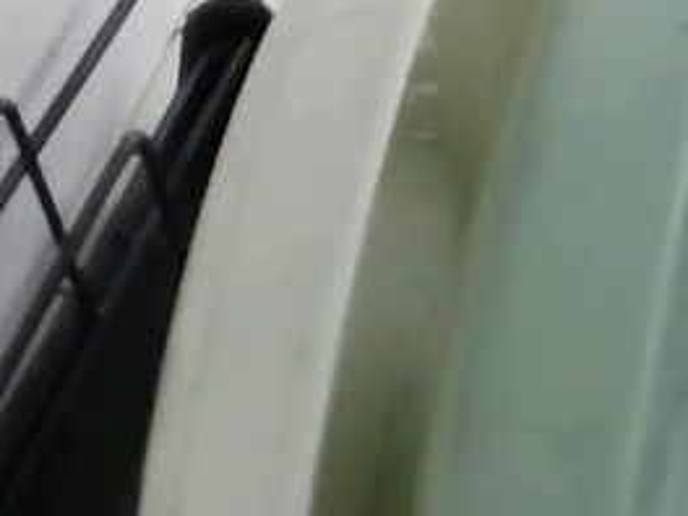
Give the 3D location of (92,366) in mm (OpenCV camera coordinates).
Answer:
(-59, 25, 372)

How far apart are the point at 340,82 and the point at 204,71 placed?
0.240 metres

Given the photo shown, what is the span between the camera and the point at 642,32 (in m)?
0.150

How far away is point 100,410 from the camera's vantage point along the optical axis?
1.197ft

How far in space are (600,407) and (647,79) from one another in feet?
0.103

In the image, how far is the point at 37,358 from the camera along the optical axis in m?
0.369

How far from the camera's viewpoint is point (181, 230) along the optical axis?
391mm

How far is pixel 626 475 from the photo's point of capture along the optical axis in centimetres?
13.8

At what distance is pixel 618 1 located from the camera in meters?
0.154

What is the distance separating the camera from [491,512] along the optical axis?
14.3cm

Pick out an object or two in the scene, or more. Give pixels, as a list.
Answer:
- cream-white plate (295,381)

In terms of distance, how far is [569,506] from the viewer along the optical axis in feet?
0.455

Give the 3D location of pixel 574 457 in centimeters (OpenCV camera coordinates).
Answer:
(2.0, 1.8, 13.9)

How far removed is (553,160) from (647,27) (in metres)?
0.016

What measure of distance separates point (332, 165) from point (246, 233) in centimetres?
1.2
